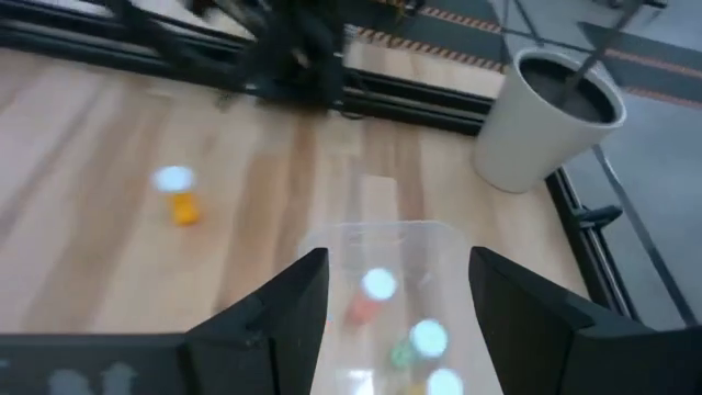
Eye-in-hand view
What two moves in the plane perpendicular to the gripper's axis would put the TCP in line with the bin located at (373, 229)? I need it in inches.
0.5 in right; 4.4 in down
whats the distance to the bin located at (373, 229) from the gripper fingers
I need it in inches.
11.1 in
